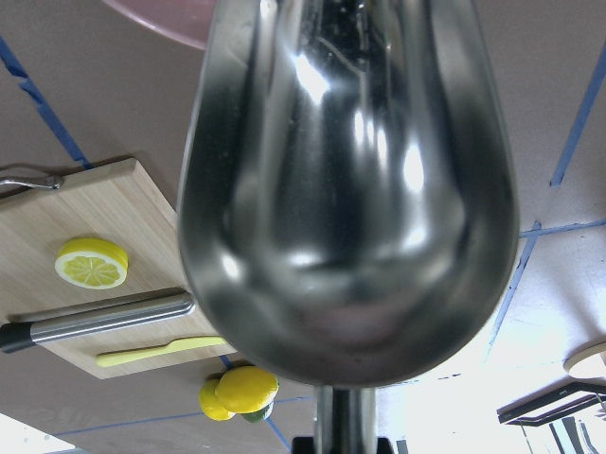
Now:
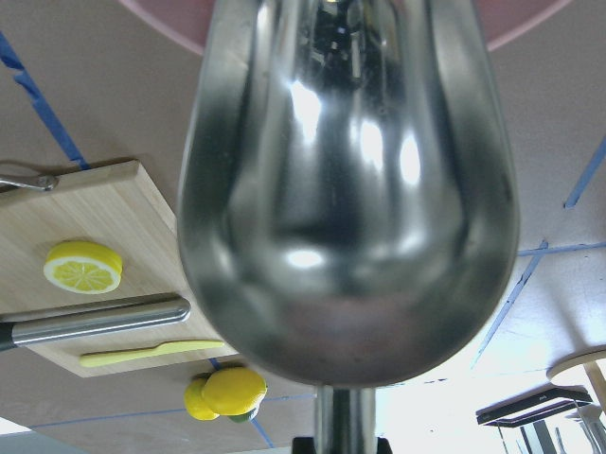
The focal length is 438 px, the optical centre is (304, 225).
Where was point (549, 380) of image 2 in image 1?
[567, 373]
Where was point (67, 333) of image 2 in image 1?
[81, 329]
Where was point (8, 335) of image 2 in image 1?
[26, 334]
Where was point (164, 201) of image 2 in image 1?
[162, 196]
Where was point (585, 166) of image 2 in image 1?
[565, 143]
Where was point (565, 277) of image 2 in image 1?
[565, 260]
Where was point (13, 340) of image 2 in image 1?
[32, 339]
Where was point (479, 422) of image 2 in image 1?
[501, 421]
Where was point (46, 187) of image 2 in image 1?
[53, 186]
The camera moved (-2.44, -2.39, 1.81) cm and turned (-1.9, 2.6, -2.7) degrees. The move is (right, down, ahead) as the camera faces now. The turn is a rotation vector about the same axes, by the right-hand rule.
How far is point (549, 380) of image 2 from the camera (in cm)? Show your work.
In image 1: (567, 373)
Lens distortion: small
Corrected for the turn = (567, 373) rotated by (1.9, -2.6, 2.7) degrees = (531, 365)
Shift in x = 531 − 549 = -18 px
Pixels from centre = 531 − 304 = 227 px
Depth = (focal length × move right − pixels from centre × move ahead) ÷ shift = (438 × (-2.44) − 227 × 1.81) ÷ (-18) = (-1068.72 − 410.87) ÷ (-18) = -1479.59 ÷ (-18) = 82.2 cm
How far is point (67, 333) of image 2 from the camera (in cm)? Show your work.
In image 1: (81, 329)
Lens distortion: small
Corrected for the turn = (81, 329) rotated by (1.9, -2.6, 2.7) degrees = (53, 305)
Shift in y = 305 − 333 = -28 px
Pixels from centre = 305 − 225 = 80 px
Depth = (focal length × move down − pixels from centre × move ahead) ÷ shift = (438 × (-2.39) − 80 × 1.81) ÷ (-28) = (-1046.82 − 144.8) ÷ (-28) = -1191.62 ÷ (-28) = 42.6 cm
